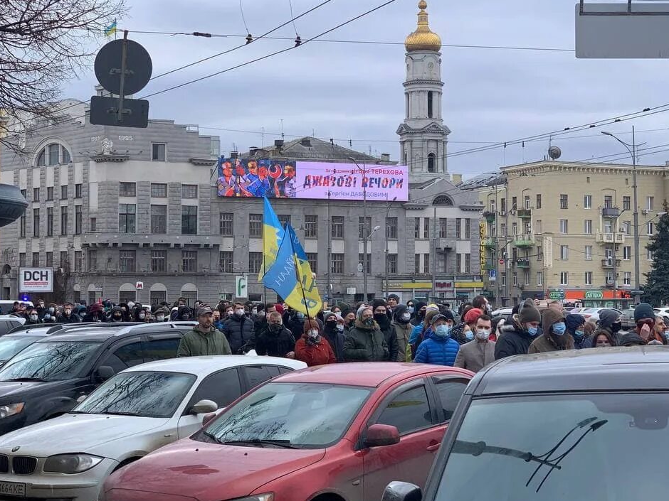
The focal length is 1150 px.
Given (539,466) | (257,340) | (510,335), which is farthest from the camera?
(257,340)

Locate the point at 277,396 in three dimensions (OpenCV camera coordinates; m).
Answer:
(-0.45, 1.15, 9.11)

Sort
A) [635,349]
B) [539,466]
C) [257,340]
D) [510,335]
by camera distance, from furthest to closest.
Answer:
[257,340], [510,335], [635,349], [539,466]

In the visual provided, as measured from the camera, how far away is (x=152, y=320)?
26957 millimetres

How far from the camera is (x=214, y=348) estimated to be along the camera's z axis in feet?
46.1

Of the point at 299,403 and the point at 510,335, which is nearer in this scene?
the point at 299,403

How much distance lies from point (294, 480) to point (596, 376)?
3.71 metres

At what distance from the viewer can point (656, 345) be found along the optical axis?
17.6 ft

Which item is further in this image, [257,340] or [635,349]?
[257,340]

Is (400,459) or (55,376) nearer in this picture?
(400,459)

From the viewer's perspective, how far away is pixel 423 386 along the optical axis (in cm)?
923

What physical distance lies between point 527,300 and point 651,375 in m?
10.2

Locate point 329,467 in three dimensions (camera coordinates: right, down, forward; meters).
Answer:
(-0.03, 1.50, 7.96)

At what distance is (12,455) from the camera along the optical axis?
990cm

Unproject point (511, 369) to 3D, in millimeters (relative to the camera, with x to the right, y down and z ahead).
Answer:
(727, 489, 4715)

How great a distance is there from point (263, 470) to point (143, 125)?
6897 mm

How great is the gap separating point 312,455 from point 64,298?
195 feet

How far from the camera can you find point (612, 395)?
14.0ft

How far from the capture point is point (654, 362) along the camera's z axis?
4.58m

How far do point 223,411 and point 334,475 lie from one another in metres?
1.57

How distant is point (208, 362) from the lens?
11.3 metres

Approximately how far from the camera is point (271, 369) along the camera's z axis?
11.6 metres

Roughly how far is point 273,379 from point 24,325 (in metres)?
14.6
